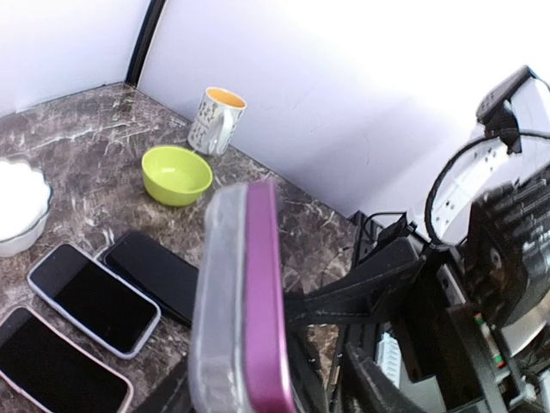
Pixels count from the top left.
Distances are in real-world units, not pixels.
distance from pixel (72, 232) to pixel (325, 281) is roughly thirty-nine centimetres
The distance between the camera and pixel (495, 120) comes out to thirty-one centimetres.
Ranking pixel (36, 130) and pixel (72, 232) by depth, the farther comes out as pixel (36, 130).
The z-distance from the camera to pixel (154, 50) is sixty-nine centimetres.
From the lens, pixel (450, 70) is about fifty centimetres away.
In the depth comparison of pixel (325, 281) and pixel (103, 214), the closer one is pixel (103, 214).
